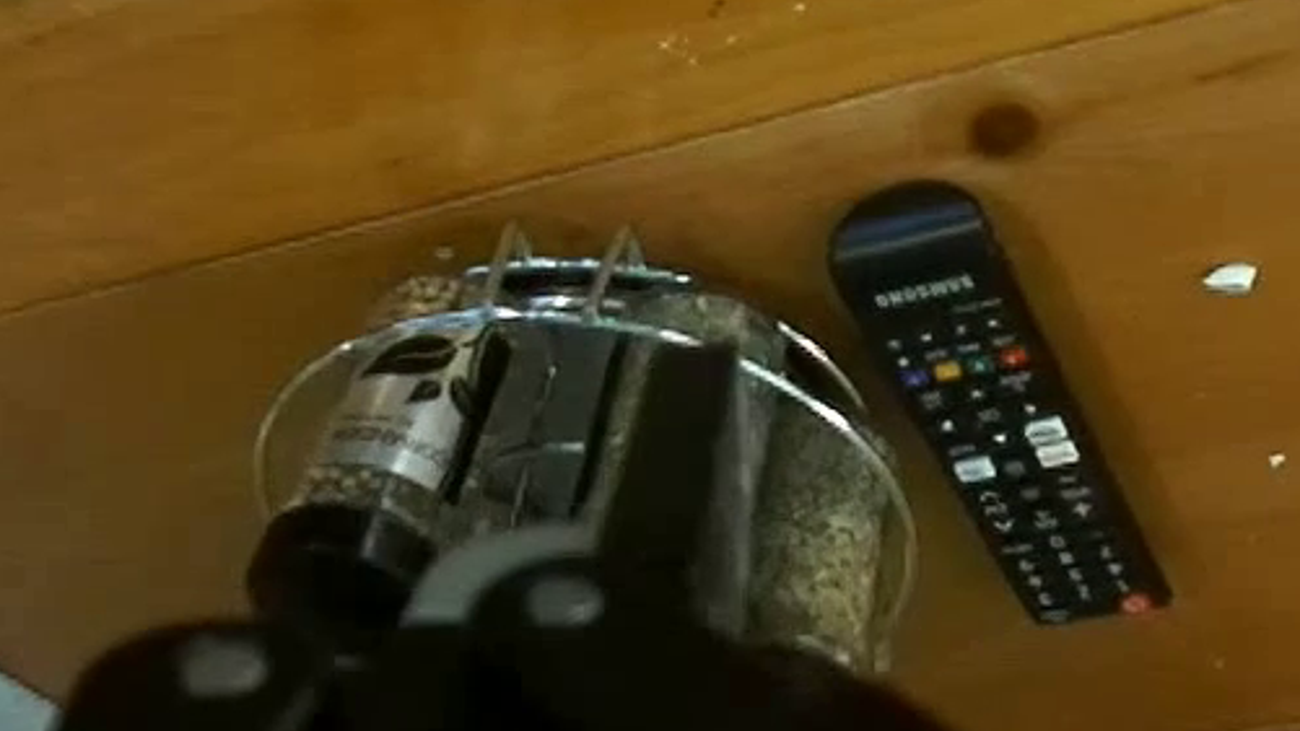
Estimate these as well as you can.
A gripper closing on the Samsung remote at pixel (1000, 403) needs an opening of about 4.3 centimetres.
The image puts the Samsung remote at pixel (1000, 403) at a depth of 49.4 centimetres.
